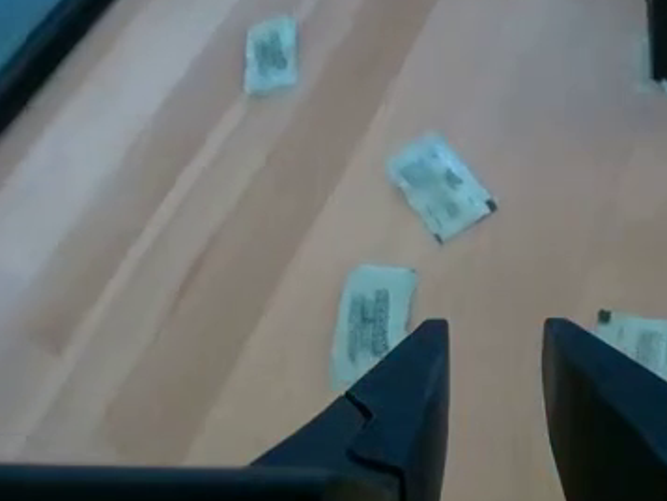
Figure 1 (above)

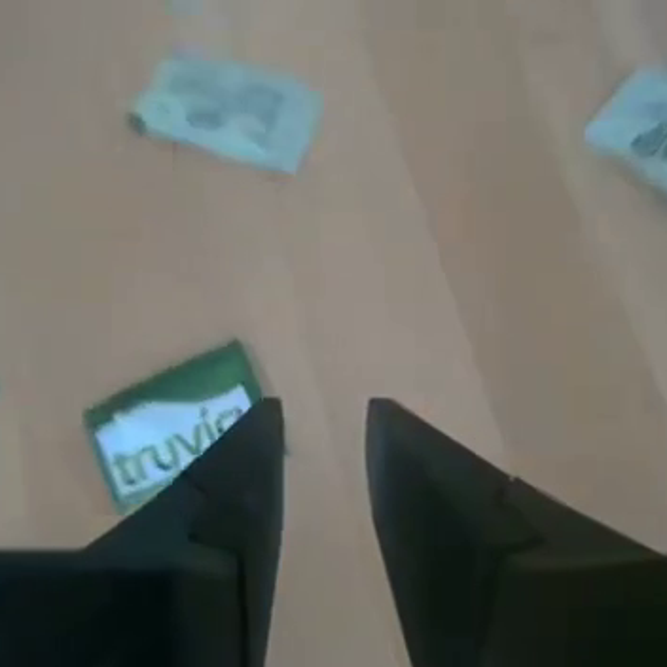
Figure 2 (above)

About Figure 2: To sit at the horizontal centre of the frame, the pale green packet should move right.
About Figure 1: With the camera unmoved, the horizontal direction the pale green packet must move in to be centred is left.
